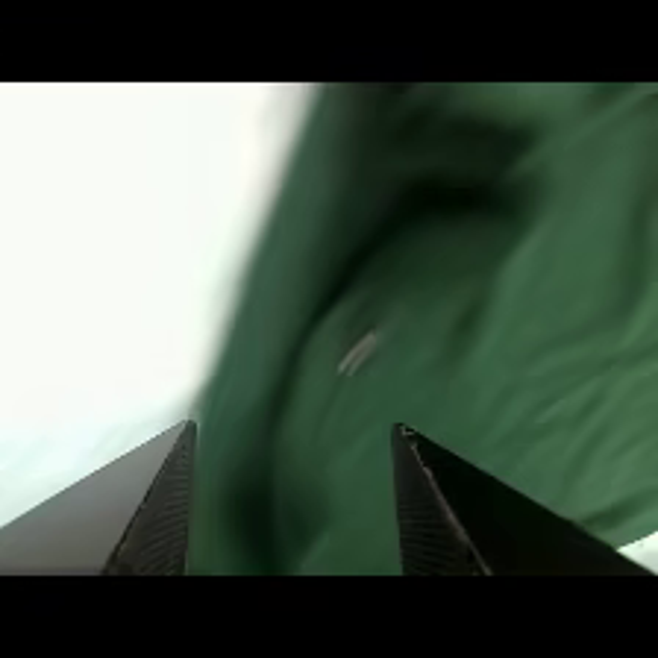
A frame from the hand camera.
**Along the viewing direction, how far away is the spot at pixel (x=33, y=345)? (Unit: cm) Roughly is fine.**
Roughly 23 cm from the viewpoint.

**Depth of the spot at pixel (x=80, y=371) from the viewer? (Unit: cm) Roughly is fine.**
Approximately 25 cm.

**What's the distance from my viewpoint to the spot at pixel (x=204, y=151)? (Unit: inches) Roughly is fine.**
Depth: 9 in.

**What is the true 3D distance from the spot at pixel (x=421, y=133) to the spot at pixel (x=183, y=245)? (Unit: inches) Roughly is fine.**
Close to 4 in.

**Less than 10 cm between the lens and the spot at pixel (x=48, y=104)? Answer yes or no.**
No.

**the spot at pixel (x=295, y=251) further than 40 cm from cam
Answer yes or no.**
No.

